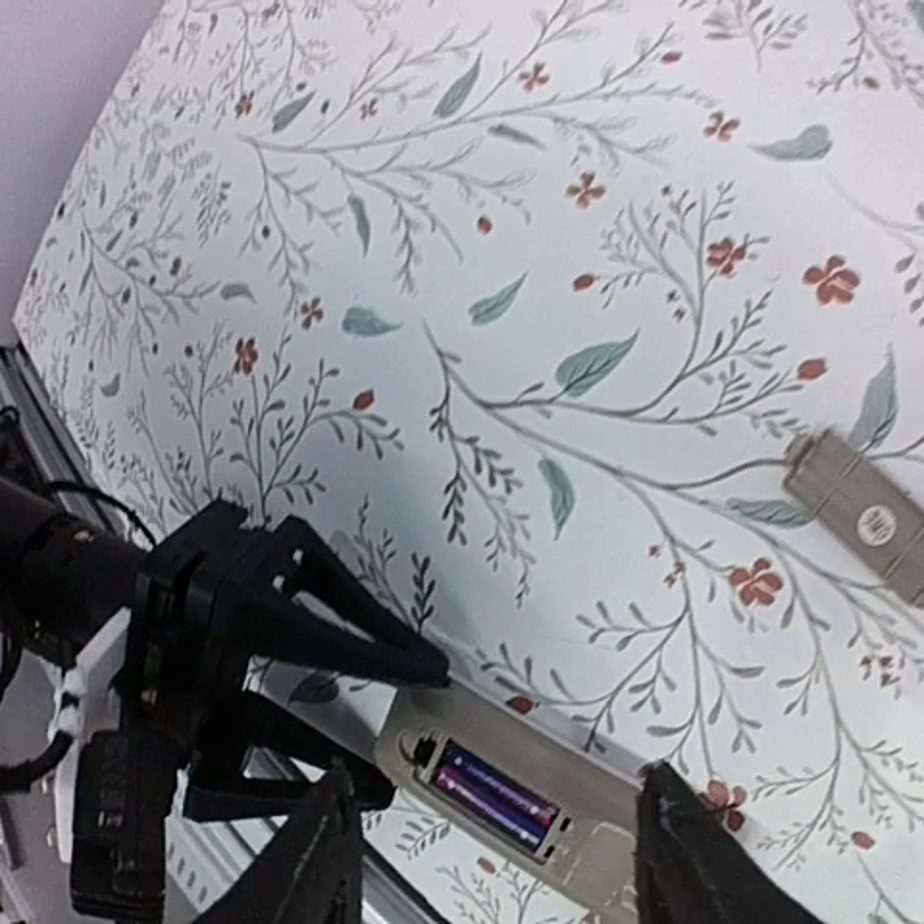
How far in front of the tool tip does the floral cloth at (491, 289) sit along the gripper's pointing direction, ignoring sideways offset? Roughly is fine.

Looks like 18 cm.

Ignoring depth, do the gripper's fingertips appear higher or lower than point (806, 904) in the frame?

In the frame, the gripper's fingertips appear higher than point (806, 904).

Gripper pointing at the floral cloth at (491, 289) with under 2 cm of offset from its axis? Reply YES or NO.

NO

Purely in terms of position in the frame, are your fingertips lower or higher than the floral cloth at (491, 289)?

The fingertips are lower in the frame.

